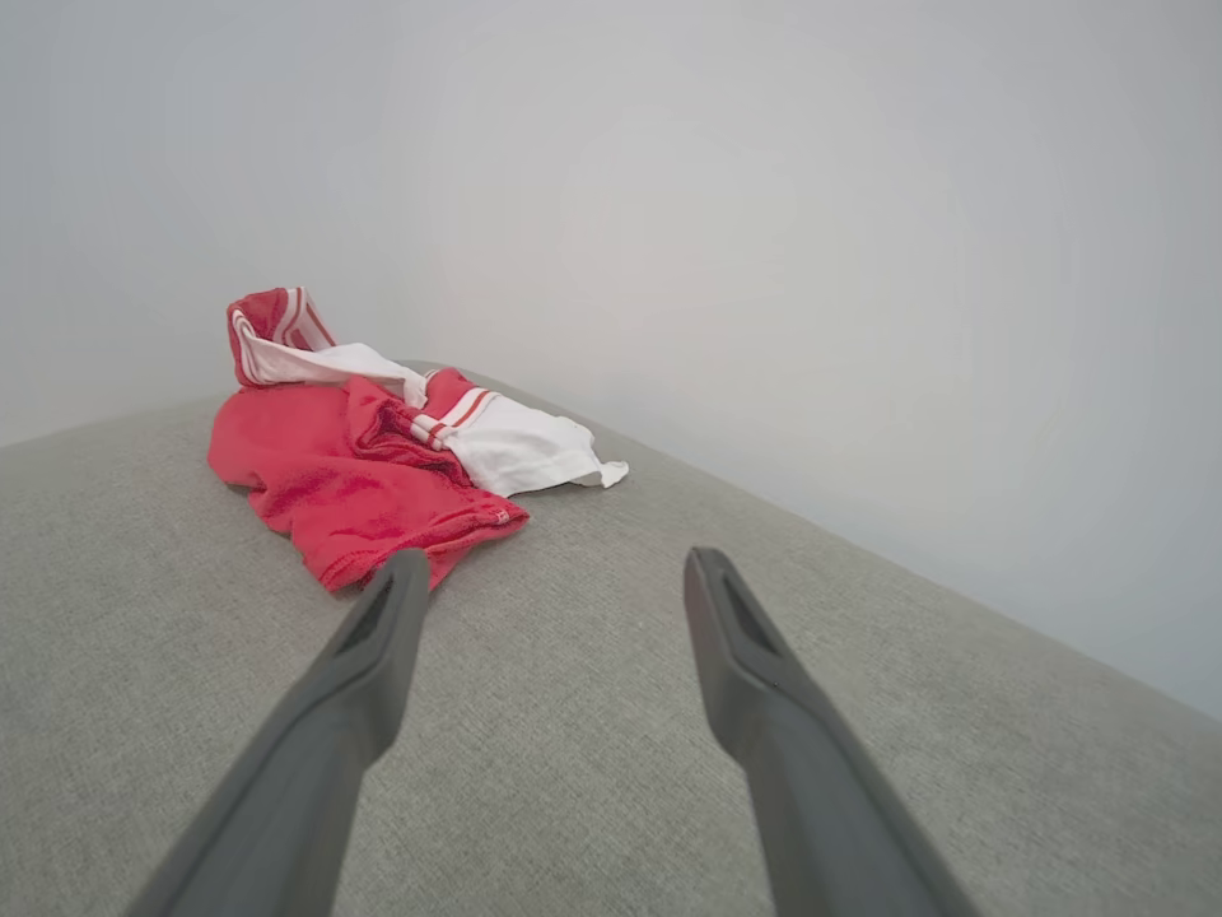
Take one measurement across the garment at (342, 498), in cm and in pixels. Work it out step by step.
Actual size ≈ 9.0 cm
Edge pixels: (297, 548), (412, 422)
Size in the image = √((412 − 297)² + (548 − 422)²) = 171 px
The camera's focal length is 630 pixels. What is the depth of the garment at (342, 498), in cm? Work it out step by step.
Distance from the camera = focal length × actual size ÷ size in the image = 630 × 9.0 ÷ 171 = 33.2 cm
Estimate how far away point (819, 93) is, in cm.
41.3
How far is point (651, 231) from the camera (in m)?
0.545
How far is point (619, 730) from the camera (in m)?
0.242
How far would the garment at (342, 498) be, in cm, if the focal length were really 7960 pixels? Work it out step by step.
Distance from the camera = focal length × actual size ÷ size in the image = 7960 × 9.0 ÷ 171 = 418.9 cm
